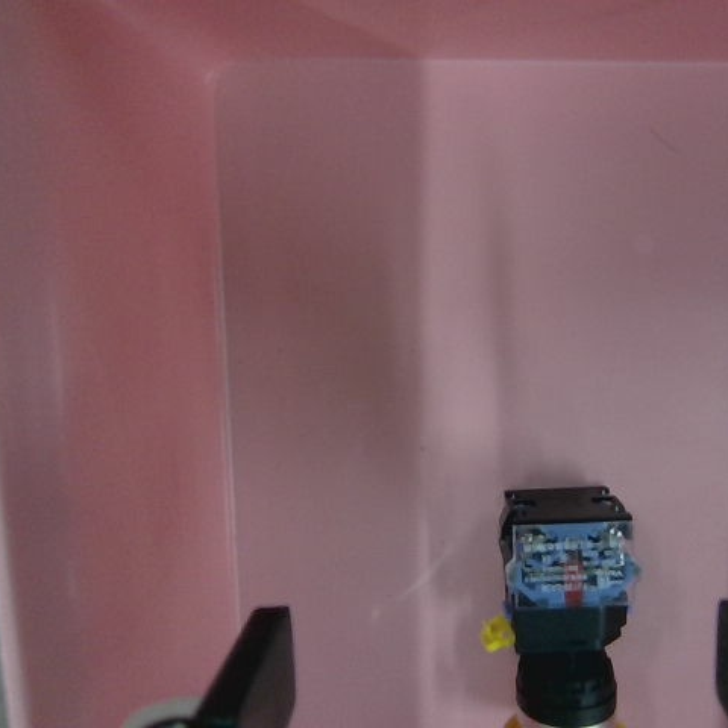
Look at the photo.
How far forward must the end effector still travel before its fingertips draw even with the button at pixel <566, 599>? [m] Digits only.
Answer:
0.025
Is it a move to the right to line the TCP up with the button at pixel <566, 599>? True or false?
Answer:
True
